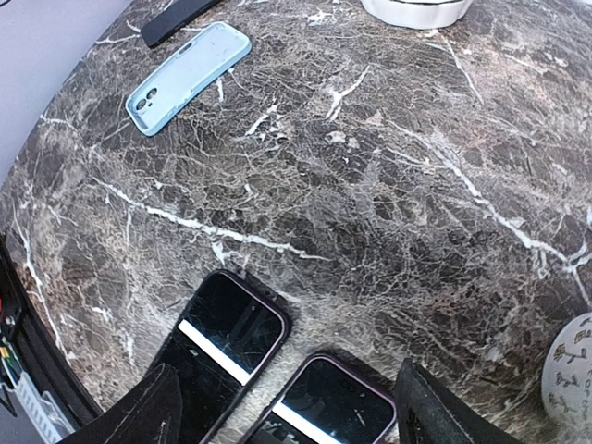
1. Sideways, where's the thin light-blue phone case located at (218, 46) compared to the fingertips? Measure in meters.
left 0.079 meters
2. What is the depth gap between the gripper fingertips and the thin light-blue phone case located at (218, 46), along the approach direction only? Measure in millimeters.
around 305 millimeters
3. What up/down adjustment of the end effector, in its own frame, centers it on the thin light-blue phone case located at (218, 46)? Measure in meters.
up 0.130 meters
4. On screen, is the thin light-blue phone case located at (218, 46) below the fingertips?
no
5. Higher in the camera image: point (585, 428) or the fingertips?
the fingertips
